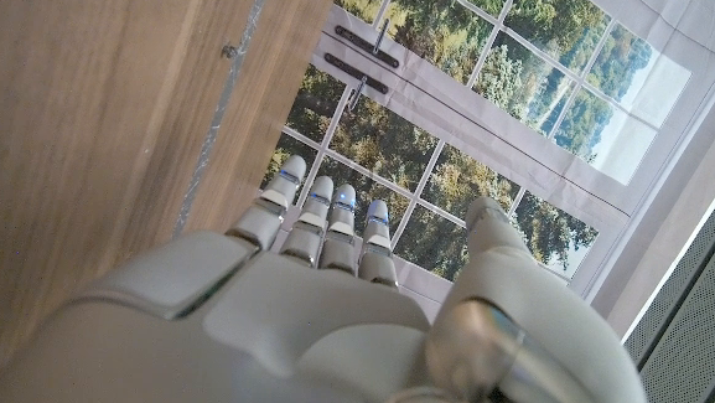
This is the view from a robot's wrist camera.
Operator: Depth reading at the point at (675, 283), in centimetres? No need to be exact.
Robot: Roughly 102 cm.
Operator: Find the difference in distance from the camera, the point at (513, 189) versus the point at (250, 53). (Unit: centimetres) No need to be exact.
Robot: Roughly 28 cm.
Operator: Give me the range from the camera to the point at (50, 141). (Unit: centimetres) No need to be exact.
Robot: Roughly 13 cm.
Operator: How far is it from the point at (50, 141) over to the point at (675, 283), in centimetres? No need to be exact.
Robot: Roughly 170 cm.
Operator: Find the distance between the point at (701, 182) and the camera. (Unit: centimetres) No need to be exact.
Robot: Roughly 54 cm.
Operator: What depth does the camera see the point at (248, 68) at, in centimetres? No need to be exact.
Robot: Roughly 28 cm.
